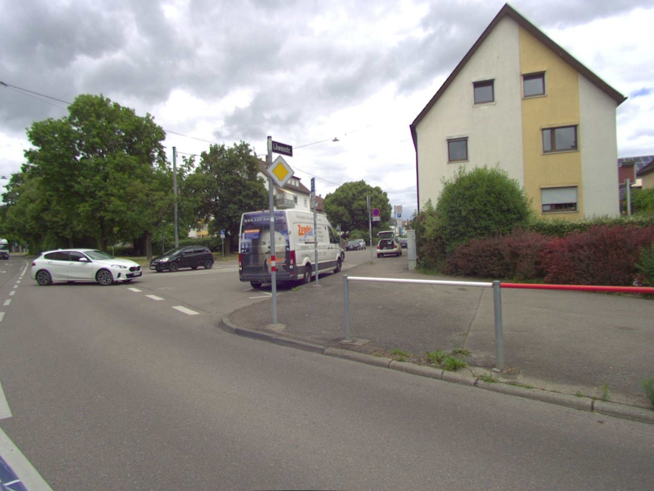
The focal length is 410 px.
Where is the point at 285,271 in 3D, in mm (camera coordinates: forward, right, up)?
(12301, -1273, -749)

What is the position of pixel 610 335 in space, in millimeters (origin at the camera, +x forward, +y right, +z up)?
(6080, 4027, -1245)

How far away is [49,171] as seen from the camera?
32974mm

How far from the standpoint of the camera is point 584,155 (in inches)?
771

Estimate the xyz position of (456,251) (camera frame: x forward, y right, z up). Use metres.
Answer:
(14.01, 4.33, -0.21)

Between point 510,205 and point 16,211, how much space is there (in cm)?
7717

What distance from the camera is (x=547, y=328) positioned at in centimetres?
663

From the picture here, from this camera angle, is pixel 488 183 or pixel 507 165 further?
pixel 507 165

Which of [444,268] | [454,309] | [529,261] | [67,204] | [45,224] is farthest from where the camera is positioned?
[45,224]

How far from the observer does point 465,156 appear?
2507 cm

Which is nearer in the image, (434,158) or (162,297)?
(162,297)

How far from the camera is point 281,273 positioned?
12330 millimetres

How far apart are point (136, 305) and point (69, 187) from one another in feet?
95.4

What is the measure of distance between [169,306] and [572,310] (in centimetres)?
958

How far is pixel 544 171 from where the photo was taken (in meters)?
20.0

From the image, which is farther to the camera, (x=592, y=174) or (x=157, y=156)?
(x=157, y=156)

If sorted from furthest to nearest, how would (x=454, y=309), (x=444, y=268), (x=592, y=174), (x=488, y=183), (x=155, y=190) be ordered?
(x=155, y=190), (x=592, y=174), (x=444, y=268), (x=488, y=183), (x=454, y=309)

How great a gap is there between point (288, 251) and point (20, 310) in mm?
7808

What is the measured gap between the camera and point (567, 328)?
21.7ft

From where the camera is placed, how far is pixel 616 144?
63.3 ft

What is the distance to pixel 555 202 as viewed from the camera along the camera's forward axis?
19.9 m

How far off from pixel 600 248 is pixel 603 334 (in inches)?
186

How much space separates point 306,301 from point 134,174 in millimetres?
30098
